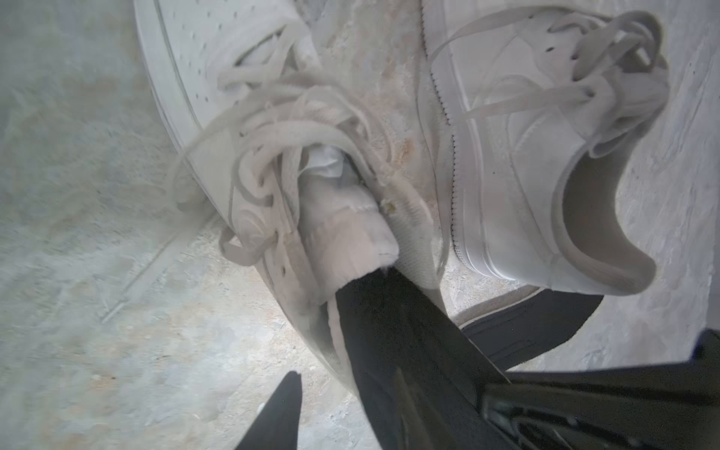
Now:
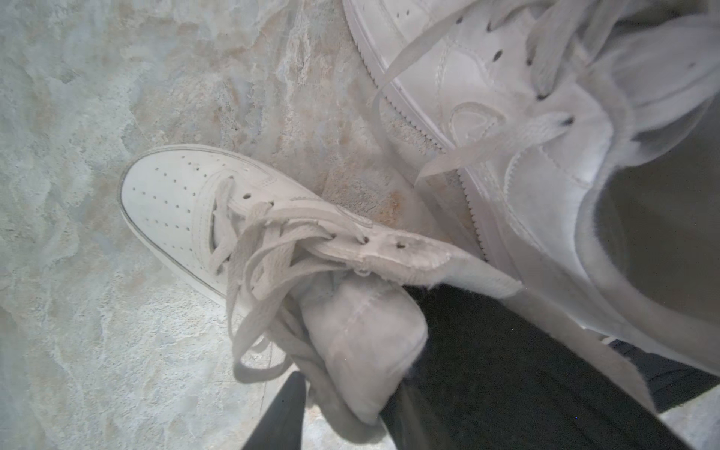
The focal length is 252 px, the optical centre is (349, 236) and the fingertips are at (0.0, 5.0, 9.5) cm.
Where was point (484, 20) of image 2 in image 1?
[548, 23]
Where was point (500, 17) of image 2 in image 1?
[560, 25]
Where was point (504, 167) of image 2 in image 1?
[527, 127]
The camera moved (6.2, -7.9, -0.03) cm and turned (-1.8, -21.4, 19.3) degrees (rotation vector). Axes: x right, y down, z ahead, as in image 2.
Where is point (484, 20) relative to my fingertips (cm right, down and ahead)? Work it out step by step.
Match in image 1: (548, 23)
Lens distortion: small
Corrected for the turn = (548, 23) rotated by (1.8, 21.4, -19.3) degrees = (637, -192)
Disparity in y = -192 - 20 = -212 px
Pixels from centre = -192 - 236 = -428 px
Depth = (focal length * move down - pixels from centre * move ahead) / disparity = (252 * (-7.9) - (-428) * (-0.03)) / (-212) = (-1990.8 - 12.84) / (-212) = -2003.64 / (-212) = 9.5 cm
Right of the camera ≈ 5.1 cm
Down from the camera ≈ -7.7 cm
From the fingertips = (right, down, depth) - fingertips = (5.1, -7.7, 9.5) - (0.0, 5.0, 9.5) = (5.1, -12.7, 0.0) cm
Would closing now pinch that exact spot? no
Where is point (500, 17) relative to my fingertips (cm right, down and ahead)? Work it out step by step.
Match in image 1: (560, 25)
Lens distortion: small
Corrected for the turn = (560, 25) rotated by (1.8, 21.4, -19.3) degrees = (662, -206)
Disparity in y = -206 - 17 = -223 px
Pixels from centre = -206 - 236 = -442 px
Depth = (focal length * move down - pixels from centre * move ahead) / disparity = (252 * (-7.9) - (-442) * (-0.03)) / (-223) = (-1990.8 - 13.26) / (-223) = -2004.06 / (-223) = 9.0 cm
Right of the camera ≈ 5.4 cm
Down from the camera ≈ -7.3 cm
From the fingertips = (right, down, depth) - fingertips = (5.4, -7.3, 9.0) - (0.0, 5.0, 9.5) = (5.4, -12.3, -0.5) cm
Would closing now pinch that exact spot? no
